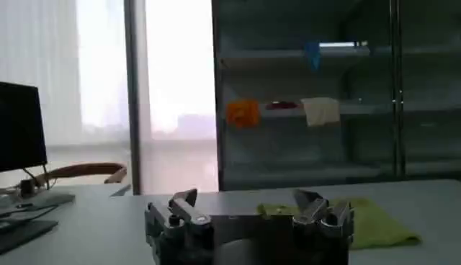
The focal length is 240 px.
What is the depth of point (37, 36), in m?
1.880
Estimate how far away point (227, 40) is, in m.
1.716
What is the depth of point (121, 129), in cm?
192.4
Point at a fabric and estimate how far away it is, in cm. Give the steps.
Pixel: (320, 106)
Opposite edges: (305, 113), (338, 109)
Span in pixels = √((338 - 305)² + (113 - 109)²) = 33 px
True span ≈ 19.2 cm
Distance = focal length × true span / span in pixels = 240 × 19.2 / 33 = 139.6 cm
